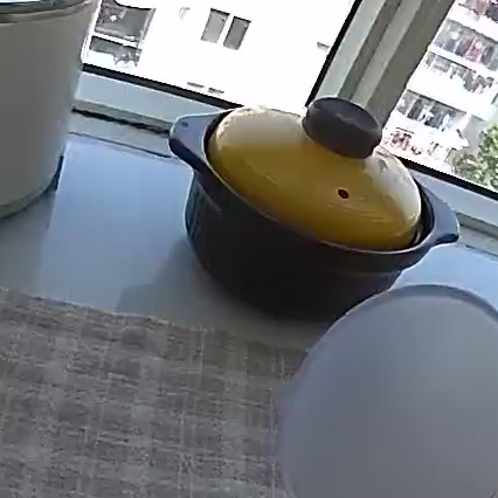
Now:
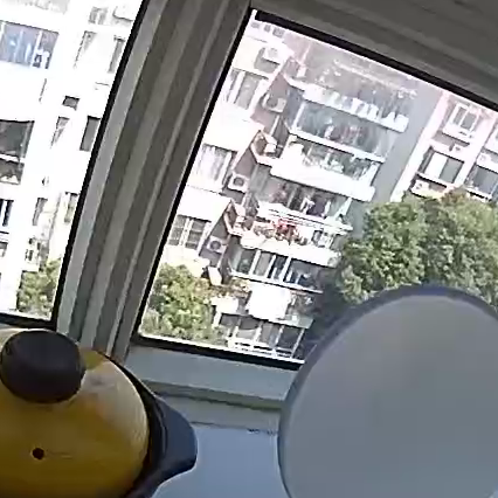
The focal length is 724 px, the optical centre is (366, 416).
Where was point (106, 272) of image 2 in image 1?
[365, 91]
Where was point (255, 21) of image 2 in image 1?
out of view
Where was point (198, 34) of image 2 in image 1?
out of view
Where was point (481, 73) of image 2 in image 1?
out of view
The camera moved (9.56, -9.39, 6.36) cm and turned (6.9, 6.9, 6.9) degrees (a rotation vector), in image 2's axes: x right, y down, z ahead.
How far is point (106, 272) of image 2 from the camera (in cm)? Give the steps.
Match in image 1: (365, 91)
Lens distortion: too large to triangulate
Estimated depth ≈ 48.6 cm
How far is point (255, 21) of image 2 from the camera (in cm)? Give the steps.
Match in image 1: out of view, so can't triangulate
Estimated depth ≈ 43.8 cm
